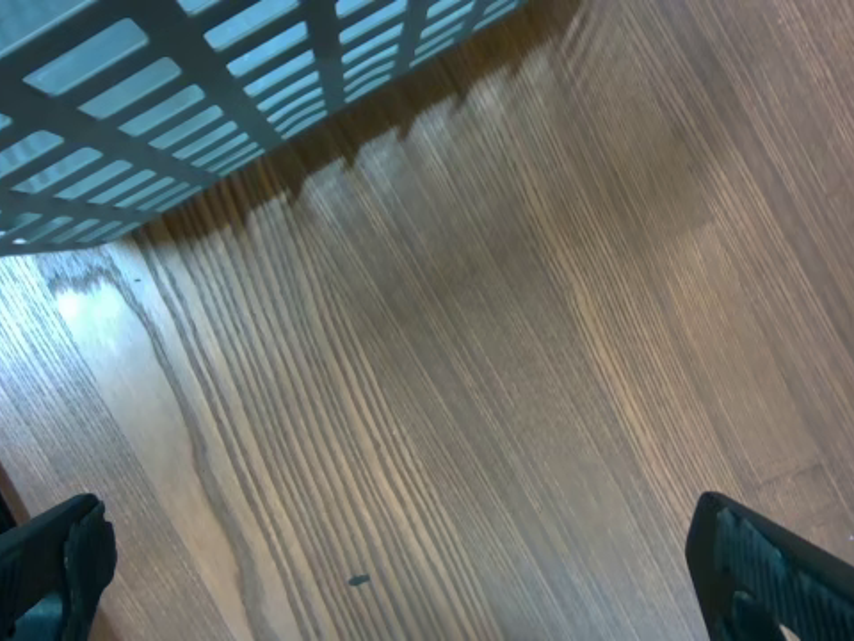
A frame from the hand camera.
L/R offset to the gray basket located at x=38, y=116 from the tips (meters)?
Estimate: 0.086 m left.
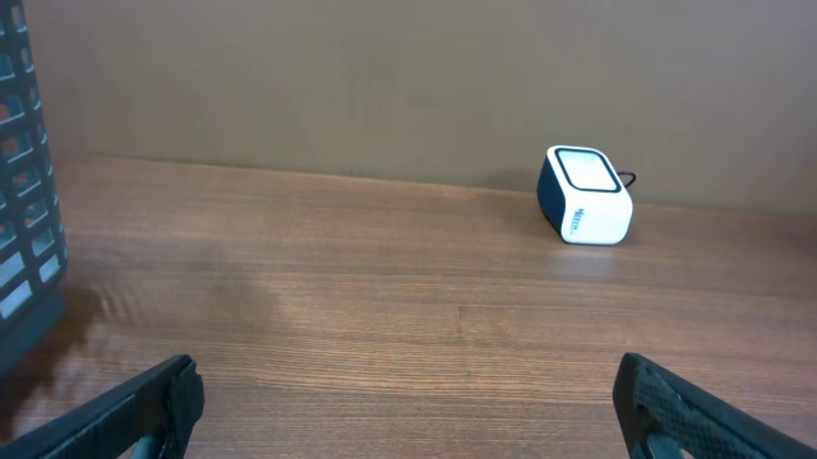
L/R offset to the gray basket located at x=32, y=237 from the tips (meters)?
Estimate: 0.255 m left.
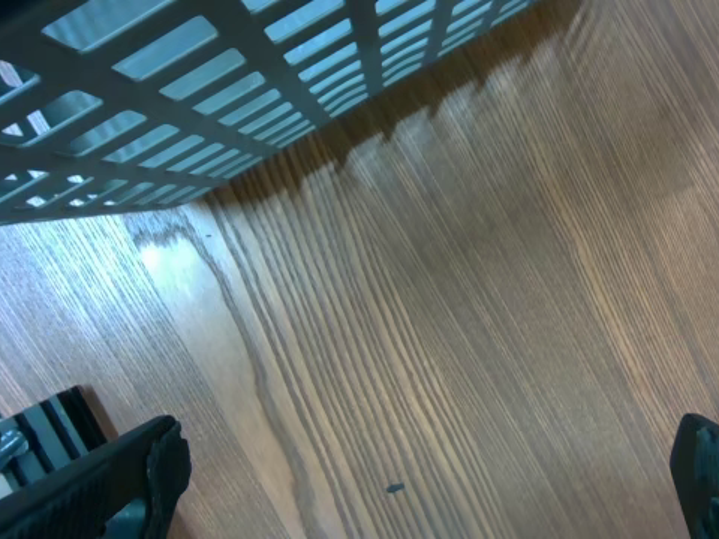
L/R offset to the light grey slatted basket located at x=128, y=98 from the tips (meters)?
Estimate: 0.086 m left.
